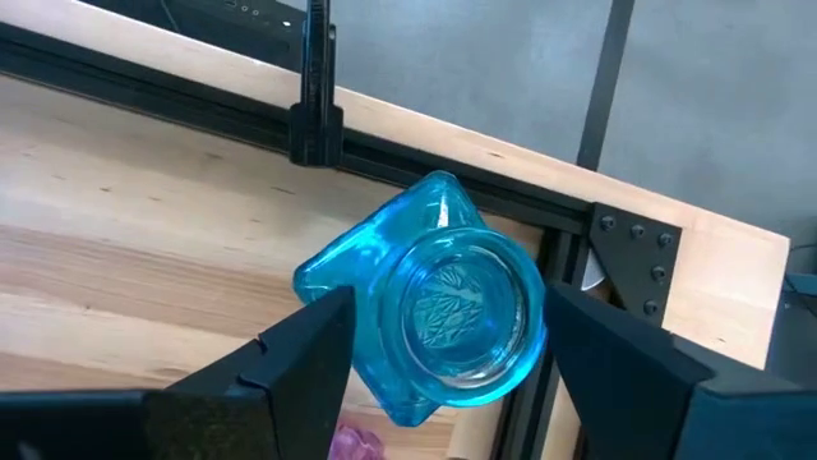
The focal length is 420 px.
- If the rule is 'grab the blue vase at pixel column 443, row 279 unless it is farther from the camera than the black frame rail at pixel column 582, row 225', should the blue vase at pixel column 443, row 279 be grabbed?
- Yes.
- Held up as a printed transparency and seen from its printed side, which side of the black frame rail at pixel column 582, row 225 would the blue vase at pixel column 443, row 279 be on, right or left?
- Left.
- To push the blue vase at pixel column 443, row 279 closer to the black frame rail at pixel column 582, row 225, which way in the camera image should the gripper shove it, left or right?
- Right.
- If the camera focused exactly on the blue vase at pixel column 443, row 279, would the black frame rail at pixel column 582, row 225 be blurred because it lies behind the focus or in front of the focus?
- Behind the focus.
